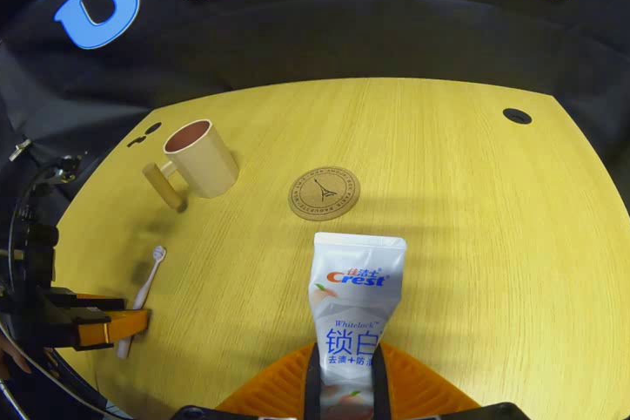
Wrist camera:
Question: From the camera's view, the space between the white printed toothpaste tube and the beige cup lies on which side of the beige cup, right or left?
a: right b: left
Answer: a: right

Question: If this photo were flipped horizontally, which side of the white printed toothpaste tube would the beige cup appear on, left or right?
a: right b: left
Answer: a: right

